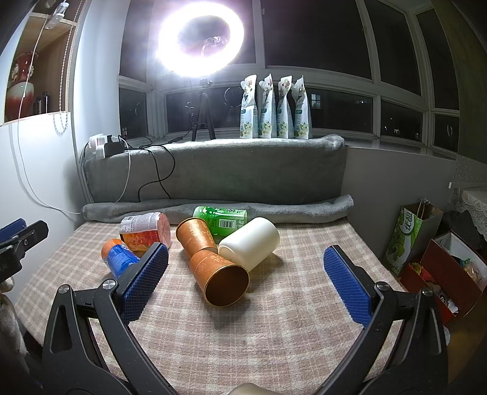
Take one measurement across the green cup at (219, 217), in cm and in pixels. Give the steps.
Physical span ≈ 6.2 cm
Opposite edges: (218, 236), (220, 208)
Span in pixels = √((220 − 218)² + (236 − 208)²) = 28 px
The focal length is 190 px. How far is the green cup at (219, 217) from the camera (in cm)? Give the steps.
Distance from the camera = focal length × physical span / span in pixels = 190 × 6.2 / 28 = 42.1 cm
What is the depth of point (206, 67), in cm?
47.0
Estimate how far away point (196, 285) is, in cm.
28.8
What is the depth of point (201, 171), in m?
0.481
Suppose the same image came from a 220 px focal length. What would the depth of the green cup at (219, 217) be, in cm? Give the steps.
Distance from the camera = focal length × physical span / span in pixels = 220 × 6.2 / 28 = 48.7 cm
